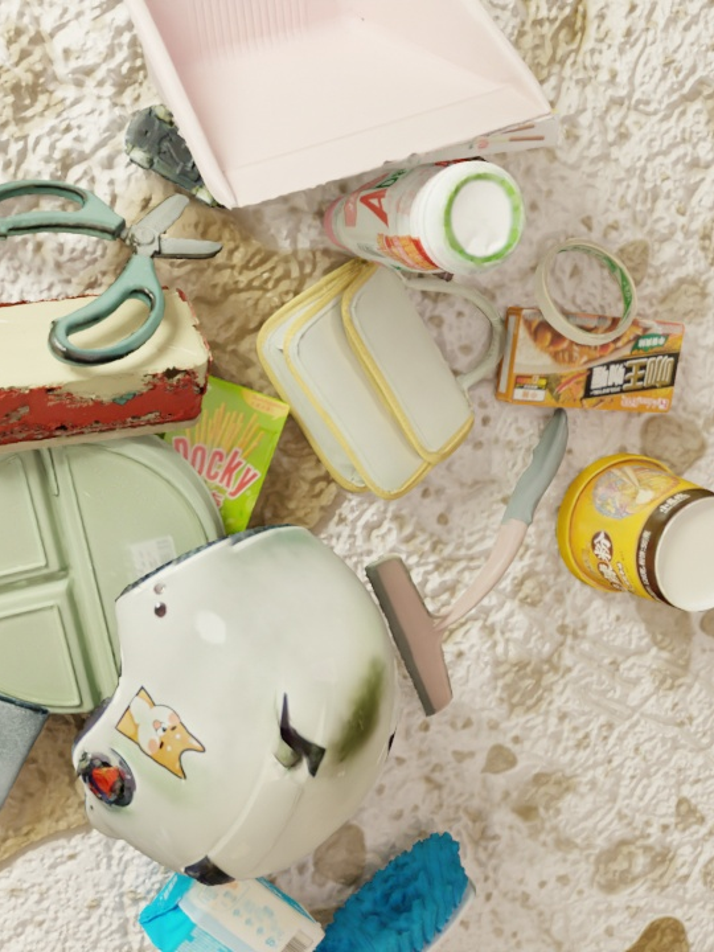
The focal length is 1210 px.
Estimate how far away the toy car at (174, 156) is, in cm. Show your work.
Edges: (153, 105), (211, 206)
Physical size ≈ 8.1 cm
Apparent size = √((211 - 153)² + (206 - 105)²) = 116 px
Depth = focal length · physical size / apparent size = 1210 · 8.1 / 116 = 84.5 cm
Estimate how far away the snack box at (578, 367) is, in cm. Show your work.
Edges: (501, 353), (677, 371)
Physical size ≈ 14.2 cm
Apparent size = √((677 - 501)² + (371 - 353)²) = 177 px
Depth = focal length · physical size / apparent size = 1210 · 14.2 / 177 = 97.1 cm
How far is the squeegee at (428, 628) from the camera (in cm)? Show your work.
Edges: (563, 410), (423, 712)
Physical size ≈ 25.8 cm
Apparent size = √((563 - 423)² + (712 - 410)²) = 333 px
Depth = focal length · physical size / apparent size = 1210 · 25.8 / 333 = 93.7 cm
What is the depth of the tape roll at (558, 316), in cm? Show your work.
Edges: (587, 241), (587, 346)
Physical size ≈ 8.2 cm
Apparent size = 346 - 241 = 105 px
Depth = focal length · physical size / apparent size = 1210 · 8.2 / 105 = 94.5 cm
